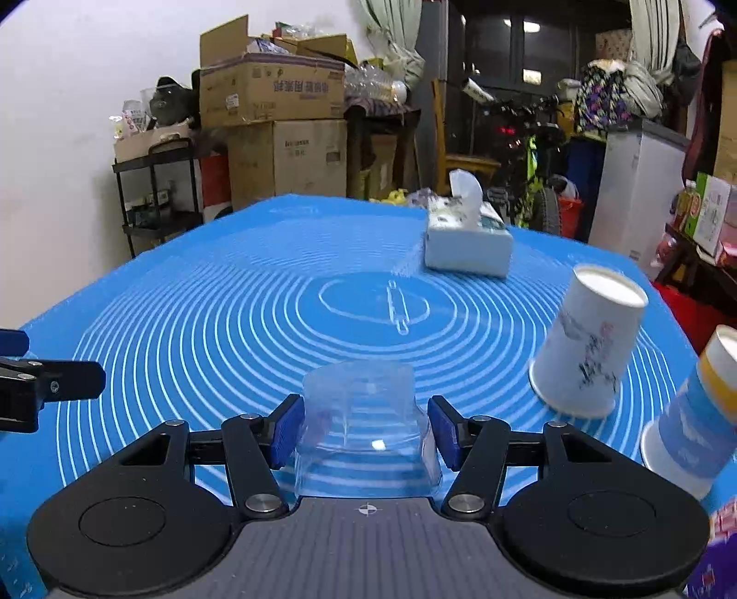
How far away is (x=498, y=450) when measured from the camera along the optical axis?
77 millimetres

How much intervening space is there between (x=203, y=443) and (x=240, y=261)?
314mm

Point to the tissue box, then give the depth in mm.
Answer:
[467, 244], 329 mm

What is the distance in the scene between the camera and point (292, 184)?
40.89 inches

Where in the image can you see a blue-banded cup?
(695, 414)

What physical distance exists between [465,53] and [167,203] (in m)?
2.578

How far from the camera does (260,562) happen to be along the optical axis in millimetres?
41

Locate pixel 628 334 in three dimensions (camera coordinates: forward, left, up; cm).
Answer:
(15.1, -14.3, -0.6)

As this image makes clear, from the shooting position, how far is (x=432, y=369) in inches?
8.66

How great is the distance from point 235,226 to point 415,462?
456 millimetres

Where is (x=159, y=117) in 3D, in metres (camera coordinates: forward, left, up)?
(0.848, 0.715, 0.701)

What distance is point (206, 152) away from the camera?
39.63 inches

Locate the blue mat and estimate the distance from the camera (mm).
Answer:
(230, 322), 260 mm

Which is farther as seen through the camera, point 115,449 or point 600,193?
point 600,193

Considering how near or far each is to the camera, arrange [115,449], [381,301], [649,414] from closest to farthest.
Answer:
[115,449], [649,414], [381,301]

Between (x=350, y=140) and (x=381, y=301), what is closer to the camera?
(x=381, y=301)

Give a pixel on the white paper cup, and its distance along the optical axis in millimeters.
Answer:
(587, 345), 163 millimeters

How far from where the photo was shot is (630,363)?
222 mm

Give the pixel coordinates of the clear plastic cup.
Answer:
(364, 414)

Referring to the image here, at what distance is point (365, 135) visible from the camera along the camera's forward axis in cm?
129.9

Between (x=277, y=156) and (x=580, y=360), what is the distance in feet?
3.355

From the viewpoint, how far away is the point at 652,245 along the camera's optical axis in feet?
3.305
